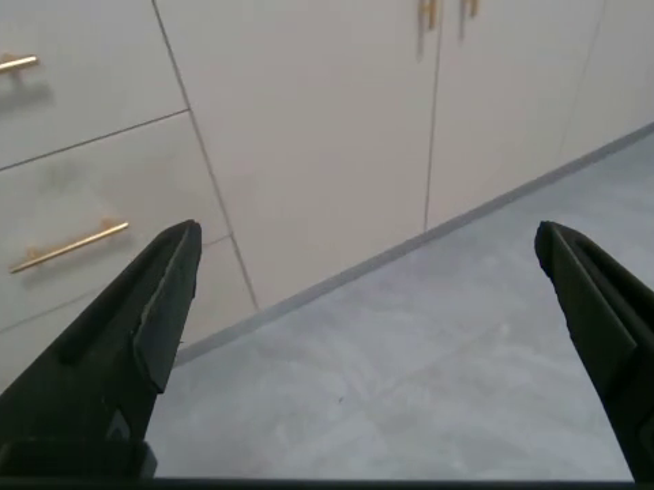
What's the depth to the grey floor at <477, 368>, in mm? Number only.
944
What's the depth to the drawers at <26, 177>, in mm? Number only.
545
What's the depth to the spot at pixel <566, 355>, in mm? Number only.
937
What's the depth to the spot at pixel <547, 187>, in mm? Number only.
1249
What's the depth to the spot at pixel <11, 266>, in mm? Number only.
606
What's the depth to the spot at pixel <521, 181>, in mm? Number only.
1174
